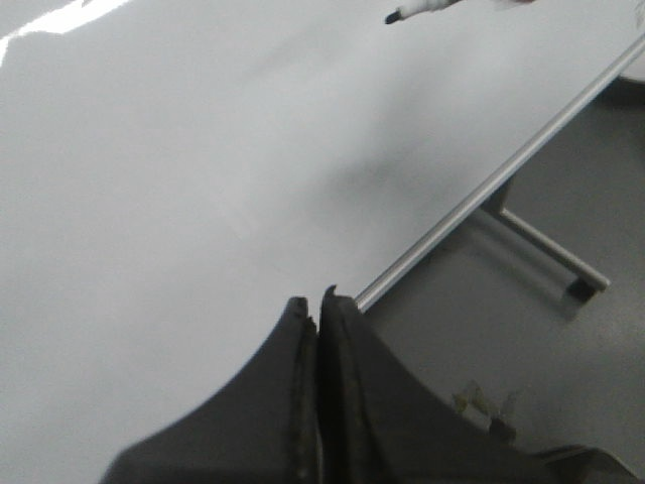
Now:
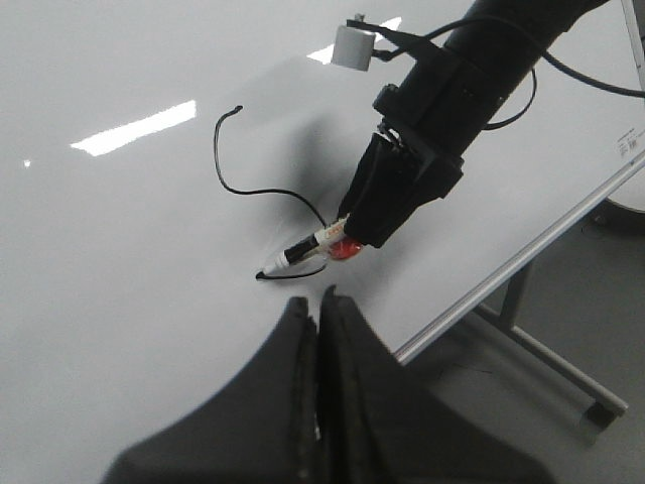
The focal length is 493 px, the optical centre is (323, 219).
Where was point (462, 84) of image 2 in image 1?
out of view
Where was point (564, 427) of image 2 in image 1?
[547, 302]
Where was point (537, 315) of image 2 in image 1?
[526, 197]
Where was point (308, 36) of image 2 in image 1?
out of view
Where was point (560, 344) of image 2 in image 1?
[547, 224]
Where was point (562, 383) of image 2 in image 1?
[547, 262]
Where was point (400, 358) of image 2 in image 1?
[397, 266]
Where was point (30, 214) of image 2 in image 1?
out of view
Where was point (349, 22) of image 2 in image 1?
out of view
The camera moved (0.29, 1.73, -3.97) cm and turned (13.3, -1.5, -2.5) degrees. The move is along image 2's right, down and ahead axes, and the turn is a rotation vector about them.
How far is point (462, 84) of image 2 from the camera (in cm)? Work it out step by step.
Same point in image 1: out of view, so can't triangulate
Depth ~ 30.4 cm
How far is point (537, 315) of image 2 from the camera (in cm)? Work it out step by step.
Same point in image 1: (526, 197)
Lens distortion: small
Corrected for the turn = (526, 197) rotated by (-13.3, 1.5, 2.5) degrees = (544, 322)
Disparity in x = 544 - 537 = 7 px, too small to triangulate
Depth ~ 147.9 cm
